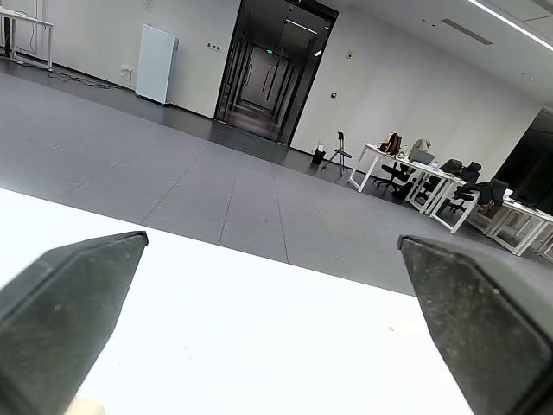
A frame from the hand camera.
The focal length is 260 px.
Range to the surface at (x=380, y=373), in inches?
12.6
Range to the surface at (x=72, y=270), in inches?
2.5
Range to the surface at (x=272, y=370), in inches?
10.8
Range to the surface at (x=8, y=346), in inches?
1.8
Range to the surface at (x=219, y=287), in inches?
13.9
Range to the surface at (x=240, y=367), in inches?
10.4
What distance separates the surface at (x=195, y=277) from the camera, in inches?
13.9
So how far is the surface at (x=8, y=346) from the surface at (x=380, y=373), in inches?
14.4
